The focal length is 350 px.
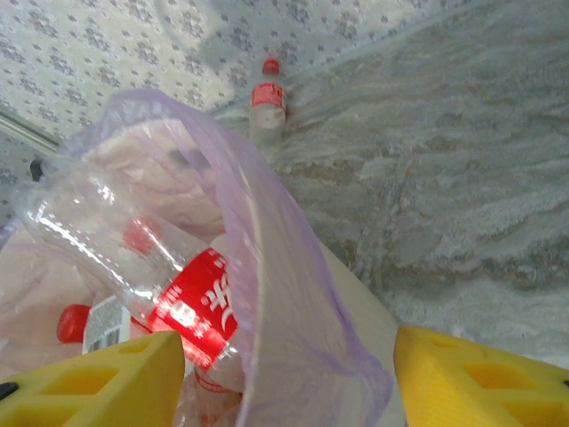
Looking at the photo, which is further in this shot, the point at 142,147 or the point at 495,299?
the point at 495,299

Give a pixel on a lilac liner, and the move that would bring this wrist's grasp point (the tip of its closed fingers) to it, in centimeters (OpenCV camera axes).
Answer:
[293,303], offset (0.2, -0.3, 3.2)

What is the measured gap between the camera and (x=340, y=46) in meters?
0.62

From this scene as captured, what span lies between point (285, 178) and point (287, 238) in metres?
0.42

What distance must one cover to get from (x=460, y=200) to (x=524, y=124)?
11.4 centimetres

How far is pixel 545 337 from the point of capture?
0.31 metres

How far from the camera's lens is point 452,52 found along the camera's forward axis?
1.597 ft

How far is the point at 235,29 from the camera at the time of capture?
59.9 cm

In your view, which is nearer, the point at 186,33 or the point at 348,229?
the point at 348,229

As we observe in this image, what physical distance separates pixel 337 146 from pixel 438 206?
0.18 meters

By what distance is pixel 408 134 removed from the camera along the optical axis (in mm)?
469

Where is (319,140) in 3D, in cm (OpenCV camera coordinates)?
(5.4, -11.5, 55.0)

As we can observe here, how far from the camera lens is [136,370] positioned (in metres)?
0.07

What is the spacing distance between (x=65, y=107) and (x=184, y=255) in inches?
30.47

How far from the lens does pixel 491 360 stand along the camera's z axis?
0.07 metres

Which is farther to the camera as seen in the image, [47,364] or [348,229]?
[348,229]

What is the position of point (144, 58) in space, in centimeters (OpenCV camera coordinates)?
(-27.0, -29.7, 65.8)

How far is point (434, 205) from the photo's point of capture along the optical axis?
16.16 inches
